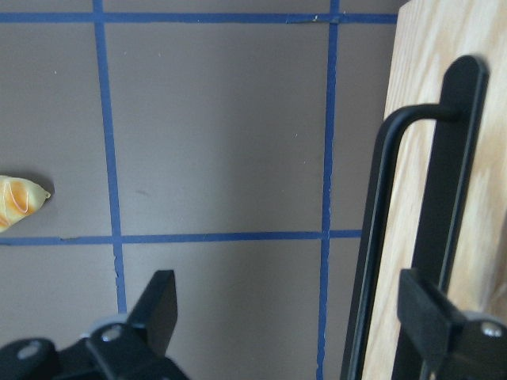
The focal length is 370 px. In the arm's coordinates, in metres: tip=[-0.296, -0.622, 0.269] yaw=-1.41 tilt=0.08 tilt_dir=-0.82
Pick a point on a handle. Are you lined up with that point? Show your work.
Handle: pixel (444, 197)
Where the gripper would land: (259, 185)
Gap right in the picture ≈ 0.082 m
Gap up in the picture ≈ 0.028 m (as if seen from straight overhead; perspective puts the point's pixel below the landing spot)
Picture right, in the arm's axes = (cos(yaw), sin(yaw)) = (cos(-1.41), sin(-1.41)) = (0.160, -0.987)
Picture up, in the arm's axes = (-sin(yaw), cos(yaw)) = (0.987, 0.160)
Move = gap right × picture right + gap up × picture up = 0.082 × (0.160, -0.987) + 0.028 × (0.987, 0.160) = (0.041, -0.076) m
Target = tip + move = (-0.296, -0.622) + (0.041, -0.076) = (-0.255, -0.698) m
Length of the move = √(0.041² + (-0.076)²) = 0.086 m
Lined up (within 0.02 m)? 0.086 ≥ 0.02, so no
